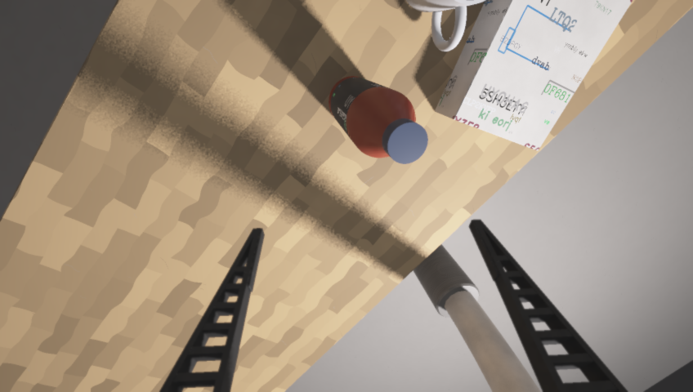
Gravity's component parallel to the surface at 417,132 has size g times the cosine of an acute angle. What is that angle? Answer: 90°
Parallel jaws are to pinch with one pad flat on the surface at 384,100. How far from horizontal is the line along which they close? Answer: 25°
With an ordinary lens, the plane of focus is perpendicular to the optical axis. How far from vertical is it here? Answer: 60°
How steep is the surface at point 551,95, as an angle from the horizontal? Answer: 0°
